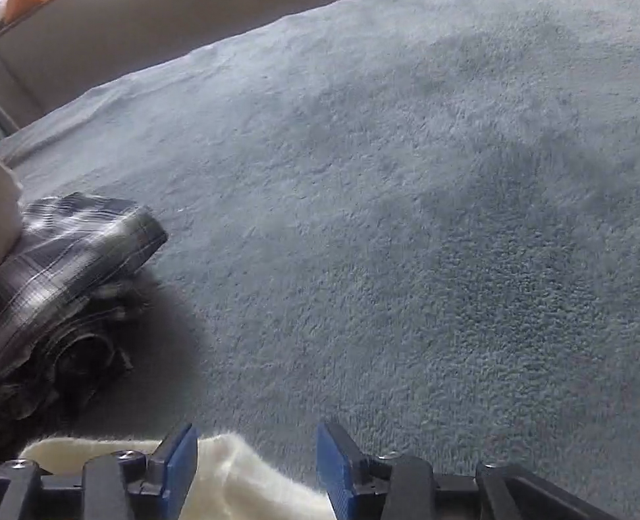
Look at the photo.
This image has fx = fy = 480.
what is distance between the point at (28, 519) and the point at (134, 169)
Give it in cm. No need to be exact. Digits only.
39
How far are the point at (276, 267) and the point at (290, 189) from each other? Give it in cm. No need to be exact. Digits only.
7
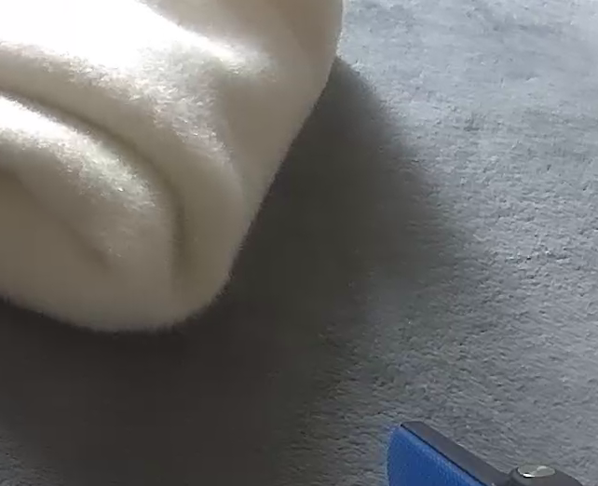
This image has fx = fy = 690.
what is distance between the bed located at (457, 18) and the cream garment located at (38, 148)
Give it in cm. No need to be exact. Digits only.
40
How far are the point at (432, 77) and the point at (427, 470) from each other? Give it in cm. No need to be exact. Digits only.
37
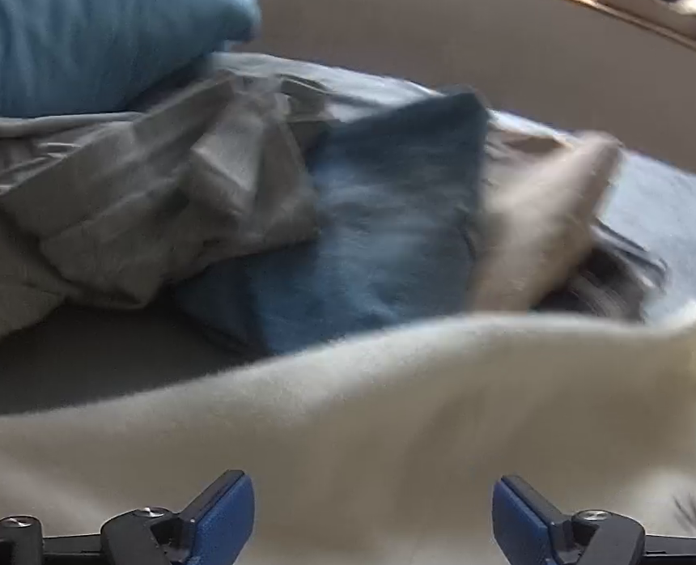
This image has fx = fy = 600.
what is distance between the cream sweater located at (387, 411) and the grey garment located at (105, 200)
Give it in cm. No need to be exact. Digits only.
21
How far are the point at (94, 225) and the point at (155, 362) from each other? Give it in cm. No need to be exact. Digits only.
9
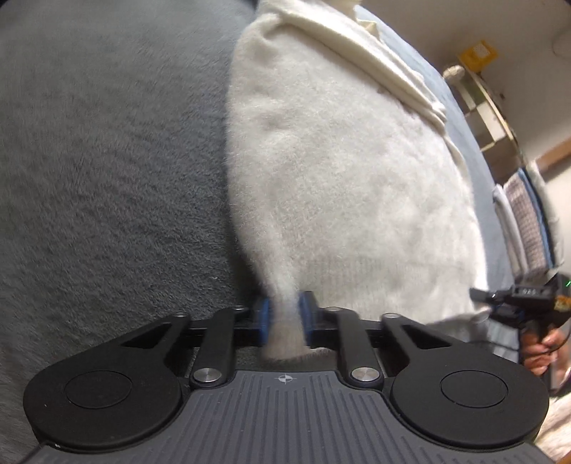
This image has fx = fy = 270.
what is distance between the white fluffy garment located at (339, 186) and the point at (252, 83)
Give it in cm. No need to be exact. Digits only.
11
How far are the grey fleece blanket located at (107, 161) and the cream cloth located at (393, 71) from each other? Give it in cm. No need to be exact. Digits only.
38
